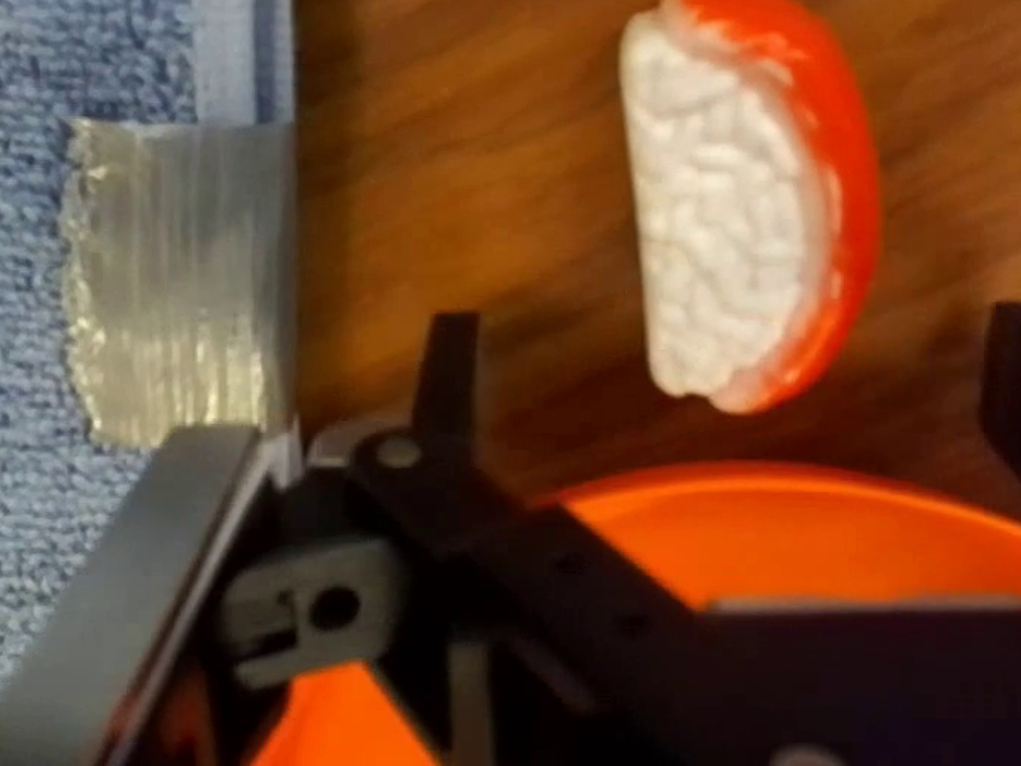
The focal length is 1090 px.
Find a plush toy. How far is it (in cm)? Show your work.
Pixel: (718, 208)
Endpoints: (634, 204), (877, 180)
Apparent size = √((877 - 634)² + (204 - 180)²) = 244 px
True size ≈ 3.2 cm
Depth = focal length · true size / apparent size = 1090 · 3.2 / 244 = 14.3 cm
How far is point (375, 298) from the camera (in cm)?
17.6
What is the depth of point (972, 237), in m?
0.168
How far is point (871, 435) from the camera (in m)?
0.180
